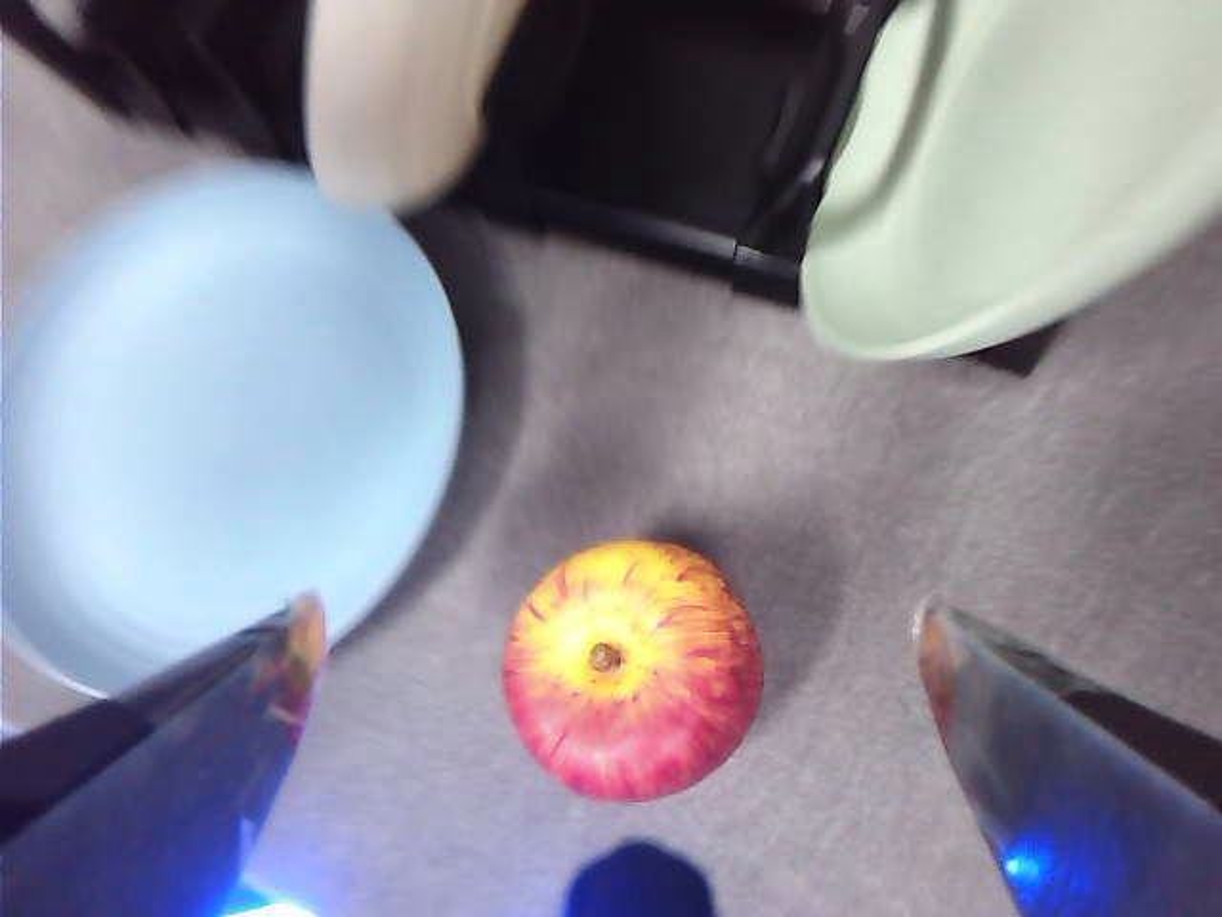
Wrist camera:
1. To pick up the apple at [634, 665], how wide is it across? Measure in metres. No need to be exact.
Something like 0.07 metres.
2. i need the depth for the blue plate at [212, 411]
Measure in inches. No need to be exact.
13 inches from the camera.
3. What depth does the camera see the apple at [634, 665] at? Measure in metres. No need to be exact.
0.22 metres from the camera.
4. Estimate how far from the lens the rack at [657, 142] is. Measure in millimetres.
Its depth is about 320 millimetres.
